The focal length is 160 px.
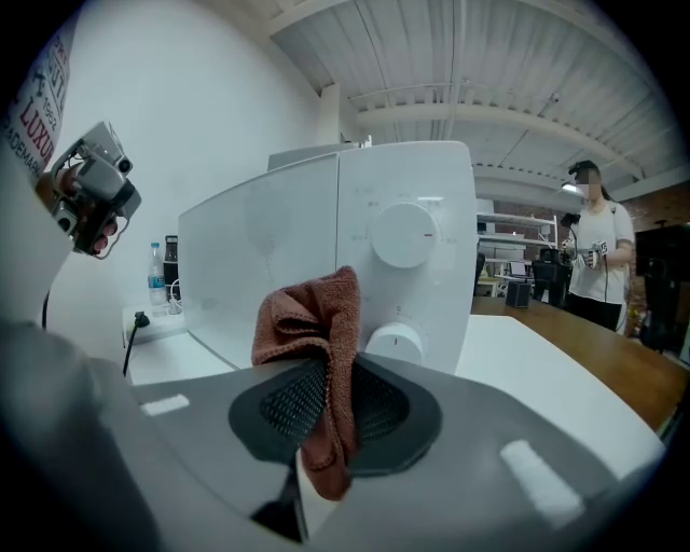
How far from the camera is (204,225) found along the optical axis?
0.195 metres

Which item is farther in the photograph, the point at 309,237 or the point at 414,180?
the point at 309,237

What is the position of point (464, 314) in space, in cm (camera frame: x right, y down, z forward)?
(8.6, 2.9, 9.9)

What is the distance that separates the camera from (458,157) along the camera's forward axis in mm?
85

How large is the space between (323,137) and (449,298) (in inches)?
70.69

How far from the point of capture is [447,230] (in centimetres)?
9.5

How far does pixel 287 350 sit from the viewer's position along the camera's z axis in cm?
9.3

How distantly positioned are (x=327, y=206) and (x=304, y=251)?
41mm

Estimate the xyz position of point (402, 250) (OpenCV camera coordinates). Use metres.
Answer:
(0.038, -0.014, 0.099)

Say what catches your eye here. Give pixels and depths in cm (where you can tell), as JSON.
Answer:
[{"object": "cloth", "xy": [315, 335], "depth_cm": 10.2}, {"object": "person", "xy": [593, 253]}]

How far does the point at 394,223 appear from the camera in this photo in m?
0.099

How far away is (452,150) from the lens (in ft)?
0.279

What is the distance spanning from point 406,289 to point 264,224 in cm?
14.0

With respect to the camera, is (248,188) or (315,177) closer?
(315,177)

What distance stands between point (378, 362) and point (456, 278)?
74 millimetres

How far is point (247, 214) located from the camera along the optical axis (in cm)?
15.6

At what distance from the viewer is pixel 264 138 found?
2.690 ft

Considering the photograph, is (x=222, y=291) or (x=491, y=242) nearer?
(x=222, y=291)
